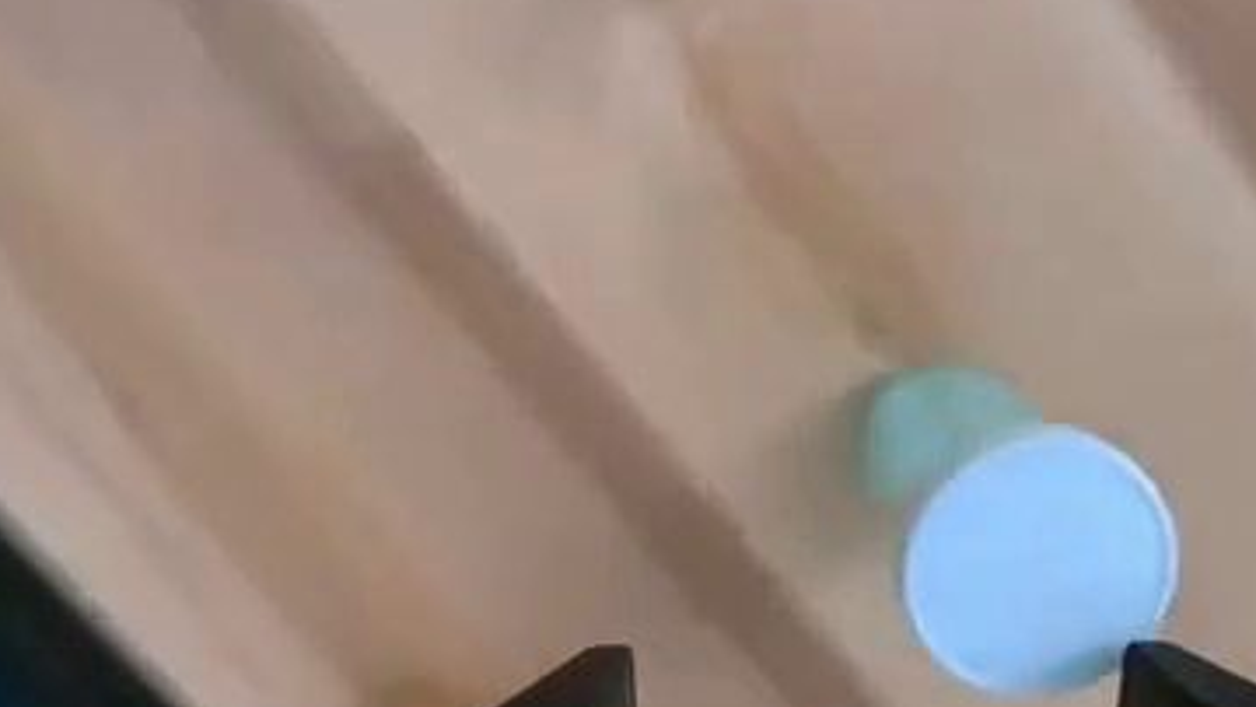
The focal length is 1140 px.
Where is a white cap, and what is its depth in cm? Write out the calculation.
Position in the image: (1037, 547)
Opposite edges: (961, 471), (1118, 659)
Size in pixels = √((1118 − 961)² + (659 − 471)²) = 245 px
Actual size ≈ 2.3 cm
Distance from the camera = focal length × actual size ÷ size in pixels = 1140 × 2.3 ÷ 245 = 10.7 cm
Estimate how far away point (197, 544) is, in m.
0.188
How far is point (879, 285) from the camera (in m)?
0.163
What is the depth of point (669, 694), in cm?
18.6
